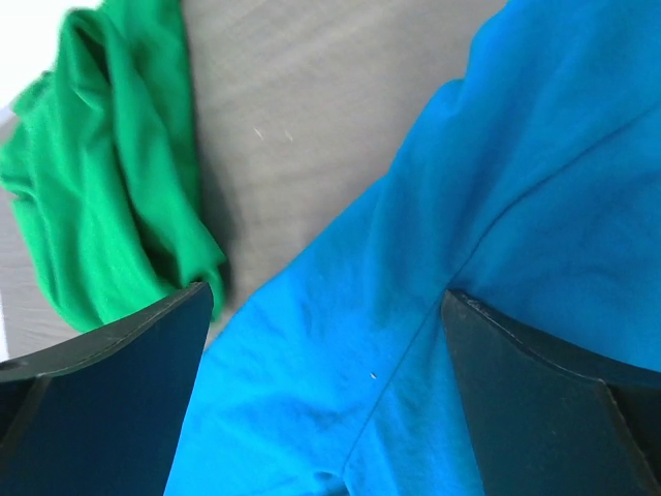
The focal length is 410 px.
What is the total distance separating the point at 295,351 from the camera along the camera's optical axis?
0.620ft

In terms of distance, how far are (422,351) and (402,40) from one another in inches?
4.68

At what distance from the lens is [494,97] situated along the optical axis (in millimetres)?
126

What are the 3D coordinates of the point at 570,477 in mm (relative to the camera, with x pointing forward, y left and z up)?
(73, -43, -42)

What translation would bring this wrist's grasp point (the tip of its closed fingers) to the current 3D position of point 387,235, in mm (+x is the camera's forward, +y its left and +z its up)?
(2, -24, 23)

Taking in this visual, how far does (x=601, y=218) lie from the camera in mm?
119

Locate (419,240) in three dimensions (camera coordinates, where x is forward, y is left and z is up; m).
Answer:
(0.147, -0.032, 0.003)

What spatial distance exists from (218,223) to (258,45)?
0.096 m

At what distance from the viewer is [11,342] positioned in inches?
20.10

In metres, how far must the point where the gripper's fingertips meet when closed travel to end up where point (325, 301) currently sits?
0.027

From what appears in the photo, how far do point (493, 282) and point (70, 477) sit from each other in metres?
0.122

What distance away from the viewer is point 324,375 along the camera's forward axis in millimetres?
181

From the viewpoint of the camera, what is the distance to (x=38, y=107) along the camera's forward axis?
10.26 inches

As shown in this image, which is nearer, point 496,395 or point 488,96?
point 496,395

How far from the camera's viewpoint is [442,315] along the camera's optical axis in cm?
14.5

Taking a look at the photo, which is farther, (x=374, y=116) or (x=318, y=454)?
(x=318, y=454)

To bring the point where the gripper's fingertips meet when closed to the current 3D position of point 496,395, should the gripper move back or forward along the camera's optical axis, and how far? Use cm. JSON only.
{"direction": "back", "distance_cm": 4.9}

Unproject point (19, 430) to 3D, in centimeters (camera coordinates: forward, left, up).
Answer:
(5.9, 4.6, -2.7)

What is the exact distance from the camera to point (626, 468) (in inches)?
2.39

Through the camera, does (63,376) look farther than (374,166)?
No

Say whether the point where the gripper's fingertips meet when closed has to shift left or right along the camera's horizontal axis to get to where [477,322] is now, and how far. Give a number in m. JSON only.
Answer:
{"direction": "right", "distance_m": 0.044}

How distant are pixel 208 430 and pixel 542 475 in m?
0.196

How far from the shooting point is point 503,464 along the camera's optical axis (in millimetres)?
96

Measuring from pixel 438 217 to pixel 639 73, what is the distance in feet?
0.222

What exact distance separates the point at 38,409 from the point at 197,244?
141mm

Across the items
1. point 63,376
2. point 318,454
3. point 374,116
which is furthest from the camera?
point 318,454

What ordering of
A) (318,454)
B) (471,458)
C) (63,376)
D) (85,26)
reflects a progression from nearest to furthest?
(63,376)
(471,458)
(318,454)
(85,26)
